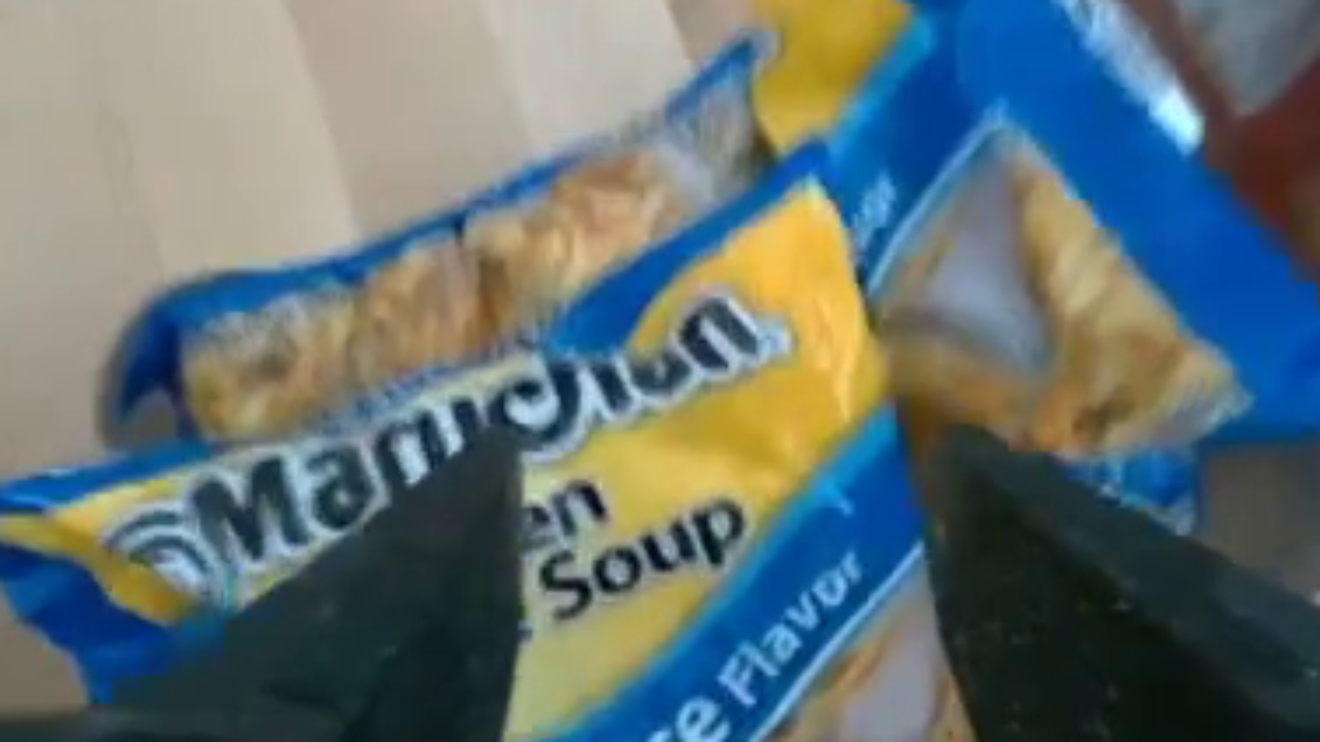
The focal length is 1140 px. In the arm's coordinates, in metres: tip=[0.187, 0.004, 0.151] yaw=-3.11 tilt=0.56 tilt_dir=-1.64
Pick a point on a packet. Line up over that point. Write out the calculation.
Packet: pixel (768, 659)
Spot straight below the gripper: (657, 510)
Error right in the image ≈ 0.018 m
Error up in the image ≈ -0.023 m
Image right, in the arm's axes = (cos(yaw), sin(yaw)) = (cos(-3.11), sin(-3.11)) = (-1.000, -0.032)
Image up, in the arm's axes = (-sin(yaw), cos(yaw)) = (0.032, -1.000)
Move = error right × image right + error up × image up = 0.018 × (-1.000, -0.032) + (-0.023) × (0.032, -1.000) = (-0.019, 0.022) m
New position = tip + move = (0.187, 0.004) + (-0.019, 0.022) = (0.168, 0.026) m
Length of the move = √((-0.019)² + 0.022²) = 0.029 m
Already lined up (within 0.02 m)? 0.029 ≥ 0.02, so no
